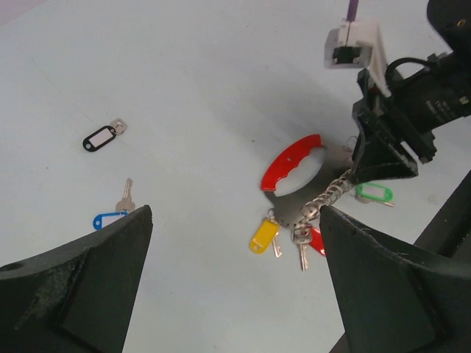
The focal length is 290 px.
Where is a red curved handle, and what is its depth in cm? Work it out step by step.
Location: (290, 158)
Edges: (282, 153), (295, 167)
Size in the image = sqrt((295 - 282)^2 + (167 - 153)^2) = 19 px
Physical size ≈ 2.7 cm
Depth = focal length * physical size / size in the image = 290 * 2.7 / 19 = 41.2 cm
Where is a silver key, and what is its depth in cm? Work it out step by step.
Location: (302, 234)
Edges: (302, 228), (302, 270)
Size in the image = 270 - 228 = 42 px
Physical size ≈ 5.2 cm
Depth = focal length * physical size / size in the image = 290 * 5.2 / 42 = 35.9 cm
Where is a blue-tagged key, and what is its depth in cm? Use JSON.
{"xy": [101, 220], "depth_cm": 37.0}
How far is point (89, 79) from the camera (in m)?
0.45
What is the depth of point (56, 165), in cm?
39.7
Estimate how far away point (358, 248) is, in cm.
10.2
